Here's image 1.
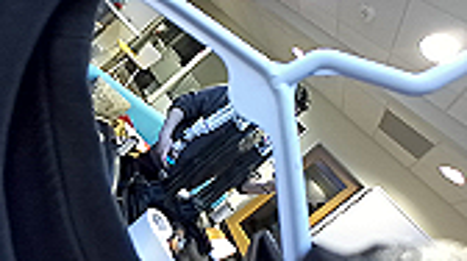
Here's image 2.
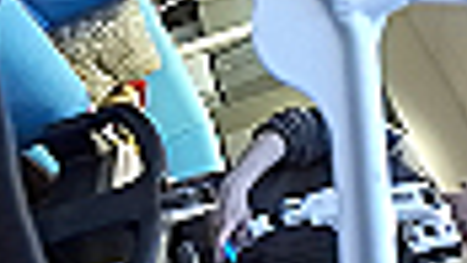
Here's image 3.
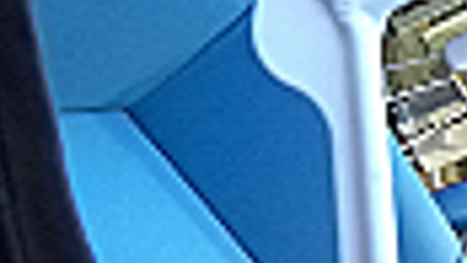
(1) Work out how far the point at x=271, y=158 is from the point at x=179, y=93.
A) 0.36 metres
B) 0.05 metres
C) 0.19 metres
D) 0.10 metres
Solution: C) 0.19 metres
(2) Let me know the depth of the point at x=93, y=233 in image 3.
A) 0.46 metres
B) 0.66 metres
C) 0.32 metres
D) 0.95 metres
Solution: B) 0.66 metres
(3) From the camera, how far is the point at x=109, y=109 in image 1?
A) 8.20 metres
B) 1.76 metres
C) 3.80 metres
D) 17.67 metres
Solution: B) 1.76 metres
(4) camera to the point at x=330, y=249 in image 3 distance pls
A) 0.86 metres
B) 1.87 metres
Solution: A) 0.86 metres
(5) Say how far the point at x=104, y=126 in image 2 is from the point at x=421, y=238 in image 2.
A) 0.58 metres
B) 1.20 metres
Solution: A) 0.58 metres
